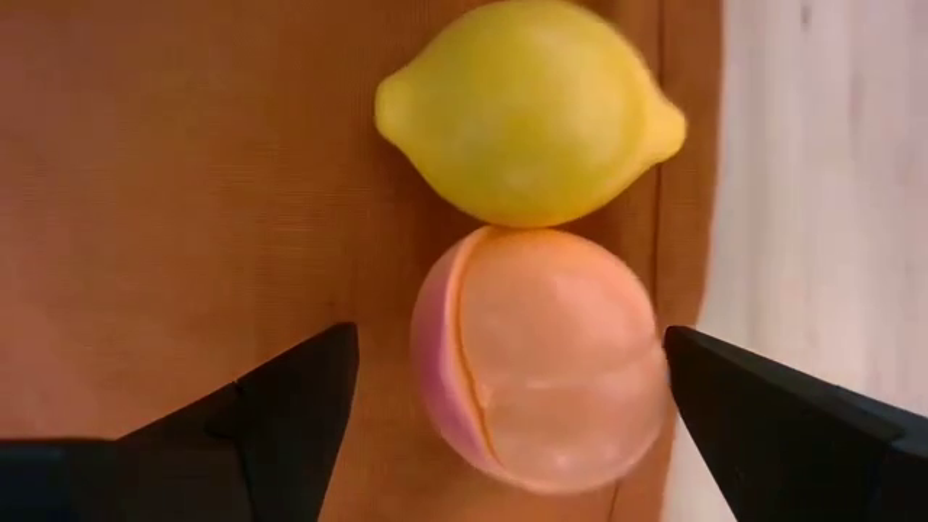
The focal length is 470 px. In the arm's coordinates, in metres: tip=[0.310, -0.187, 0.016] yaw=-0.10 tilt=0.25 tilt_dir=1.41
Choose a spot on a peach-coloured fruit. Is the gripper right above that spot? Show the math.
Peach-coloured fruit: at (544, 355)
Where the gripper would land: (504, 345)
Gap right in the picture ≈ 0.005 m
Gap up in the picture ≈ 0.003 m
Picture right, in the arm's axes = (cos(yaw), sin(yaw)) = (cos(-0.10), sin(-0.10)) = (0.995, -0.100)
Picture up, in the arm's axes = (-sin(yaw), cos(yaw)) = (0.100, 0.995)
Move = gap right · picture right + gap up · picture up = 0.005 · (0.995, -0.100) + 0.003 · (0.100, 0.995) = (0.005, 0.002) m
New position = tip + move = (0.310, -0.187) + (0.005, 0.002) = (0.315, -0.185) m
Distance to move = √(0.005² + 0.002²) = 0.005 m
Lined up (within 0.02 m)? 0.005 < 0.02, so yes
